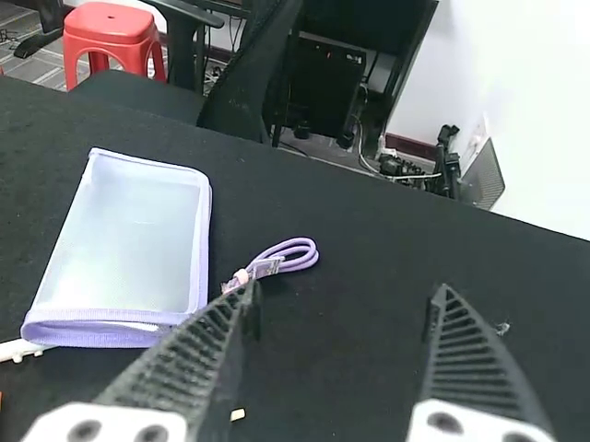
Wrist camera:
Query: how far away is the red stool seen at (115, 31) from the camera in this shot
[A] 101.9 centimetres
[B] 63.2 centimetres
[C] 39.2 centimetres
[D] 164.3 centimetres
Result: [D] 164.3 centimetres
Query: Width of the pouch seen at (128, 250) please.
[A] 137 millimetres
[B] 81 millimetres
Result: [A] 137 millimetres
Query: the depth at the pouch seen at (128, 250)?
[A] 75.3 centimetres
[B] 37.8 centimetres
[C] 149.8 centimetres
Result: [B] 37.8 centimetres
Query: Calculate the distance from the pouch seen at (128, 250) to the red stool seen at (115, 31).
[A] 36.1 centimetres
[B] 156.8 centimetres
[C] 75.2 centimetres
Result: [B] 156.8 centimetres
